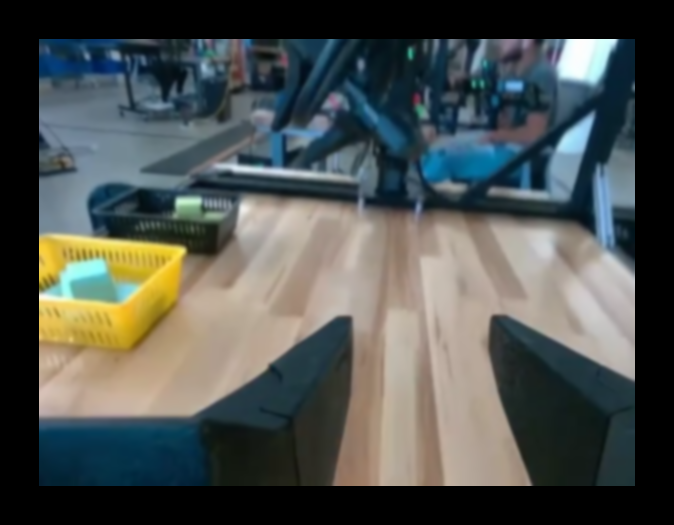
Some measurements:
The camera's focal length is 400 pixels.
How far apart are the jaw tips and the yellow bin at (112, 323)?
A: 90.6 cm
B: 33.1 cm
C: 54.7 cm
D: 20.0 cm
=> B
